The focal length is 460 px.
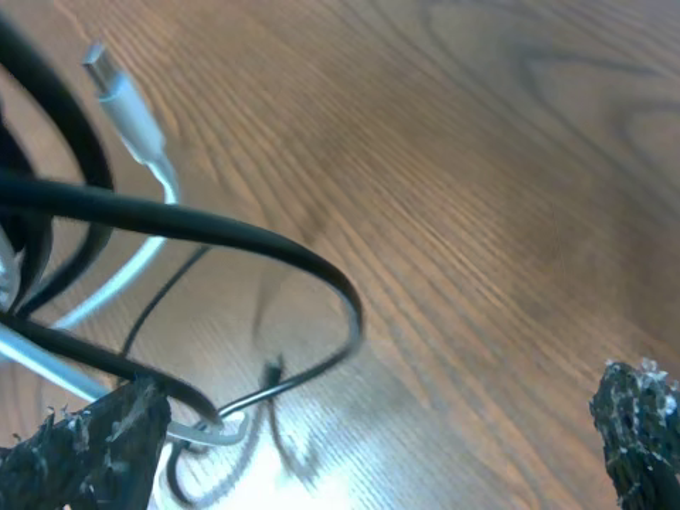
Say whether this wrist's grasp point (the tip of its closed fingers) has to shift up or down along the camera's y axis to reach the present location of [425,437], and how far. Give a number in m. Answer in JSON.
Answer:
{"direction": "down", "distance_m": 0.082}

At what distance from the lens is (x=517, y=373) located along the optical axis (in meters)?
0.28

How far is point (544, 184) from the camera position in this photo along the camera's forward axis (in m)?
0.32

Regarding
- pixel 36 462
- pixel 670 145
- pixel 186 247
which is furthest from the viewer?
pixel 186 247

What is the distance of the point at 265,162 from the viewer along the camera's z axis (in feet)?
1.35

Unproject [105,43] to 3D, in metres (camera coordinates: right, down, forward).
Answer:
(-0.276, -0.251, 0.555)

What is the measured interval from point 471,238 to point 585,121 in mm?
122

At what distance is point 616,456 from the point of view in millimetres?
87

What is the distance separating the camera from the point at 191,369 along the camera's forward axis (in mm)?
365

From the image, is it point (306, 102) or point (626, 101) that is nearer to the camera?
point (626, 101)

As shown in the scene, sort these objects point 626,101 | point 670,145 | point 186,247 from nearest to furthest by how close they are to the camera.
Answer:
point 670,145 → point 626,101 → point 186,247

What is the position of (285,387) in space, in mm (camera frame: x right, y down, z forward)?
(-39, 95, 333)

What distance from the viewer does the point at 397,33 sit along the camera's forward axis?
1.347 ft

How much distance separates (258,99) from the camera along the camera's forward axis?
0.44 meters

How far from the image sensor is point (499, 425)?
10.92 inches

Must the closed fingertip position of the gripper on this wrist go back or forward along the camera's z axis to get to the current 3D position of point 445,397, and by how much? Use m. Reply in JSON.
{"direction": "forward", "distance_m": 0.199}

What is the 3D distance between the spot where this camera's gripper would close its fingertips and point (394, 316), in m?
0.23

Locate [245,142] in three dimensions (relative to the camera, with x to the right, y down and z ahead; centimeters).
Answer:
(-8.6, -10.3, 42.7)

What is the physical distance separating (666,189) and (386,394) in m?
0.23

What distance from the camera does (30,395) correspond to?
41.2cm

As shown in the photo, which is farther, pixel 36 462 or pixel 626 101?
pixel 626 101

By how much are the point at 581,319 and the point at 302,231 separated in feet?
0.70

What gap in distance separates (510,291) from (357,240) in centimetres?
11.8

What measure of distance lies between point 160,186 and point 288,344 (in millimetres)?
211

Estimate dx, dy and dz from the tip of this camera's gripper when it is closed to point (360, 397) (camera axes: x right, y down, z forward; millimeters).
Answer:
(9, 62, 217)

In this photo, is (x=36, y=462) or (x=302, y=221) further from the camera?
(x=302, y=221)

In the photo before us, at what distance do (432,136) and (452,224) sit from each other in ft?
0.26
